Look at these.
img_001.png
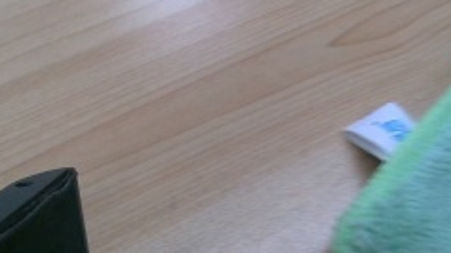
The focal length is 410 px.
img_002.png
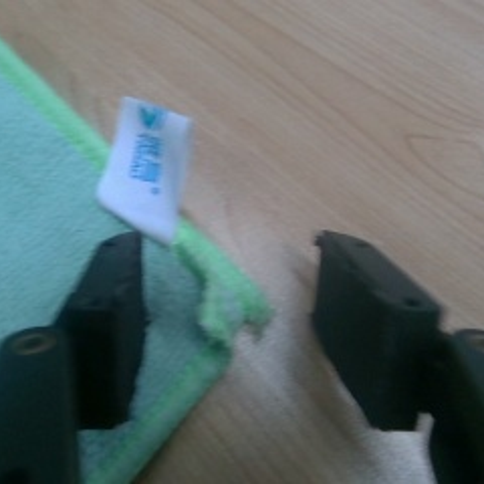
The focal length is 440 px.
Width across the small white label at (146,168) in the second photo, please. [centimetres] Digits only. 1.8
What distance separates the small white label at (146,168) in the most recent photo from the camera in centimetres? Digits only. 9.9
